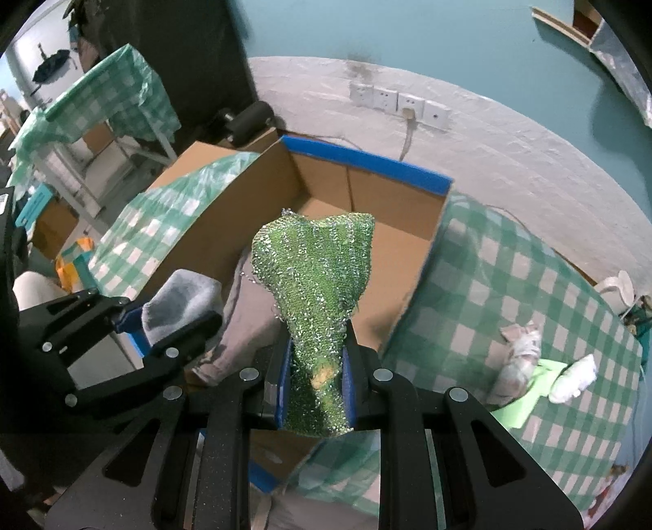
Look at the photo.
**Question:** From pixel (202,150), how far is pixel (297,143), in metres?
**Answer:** 0.325m

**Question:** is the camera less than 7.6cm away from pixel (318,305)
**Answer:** no

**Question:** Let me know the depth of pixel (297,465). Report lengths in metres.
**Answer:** 0.123m

